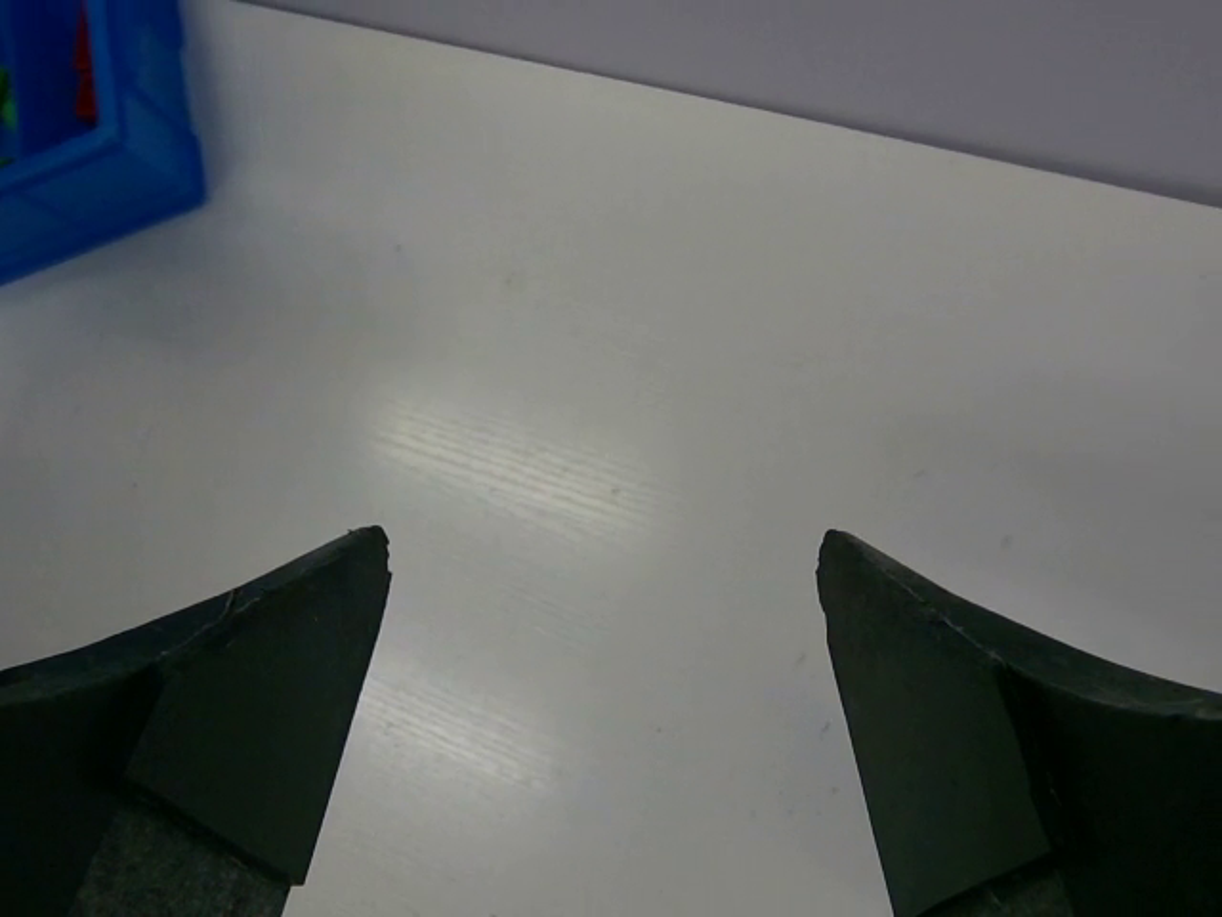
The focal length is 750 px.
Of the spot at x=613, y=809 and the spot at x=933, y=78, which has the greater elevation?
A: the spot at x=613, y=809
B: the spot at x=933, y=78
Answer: B: the spot at x=933, y=78
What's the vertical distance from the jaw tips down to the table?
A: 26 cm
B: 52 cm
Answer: A: 26 cm
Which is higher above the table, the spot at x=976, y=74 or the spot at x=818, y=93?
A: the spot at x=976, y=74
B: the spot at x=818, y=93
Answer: A: the spot at x=976, y=74
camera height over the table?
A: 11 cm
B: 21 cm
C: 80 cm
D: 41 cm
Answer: D: 41 cm
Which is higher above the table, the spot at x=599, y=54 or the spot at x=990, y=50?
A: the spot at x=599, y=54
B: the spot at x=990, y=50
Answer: B: the spot at x=990, y=50
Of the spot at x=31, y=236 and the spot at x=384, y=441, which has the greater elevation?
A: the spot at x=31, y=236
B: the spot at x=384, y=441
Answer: A: the spot at x=31, y=236
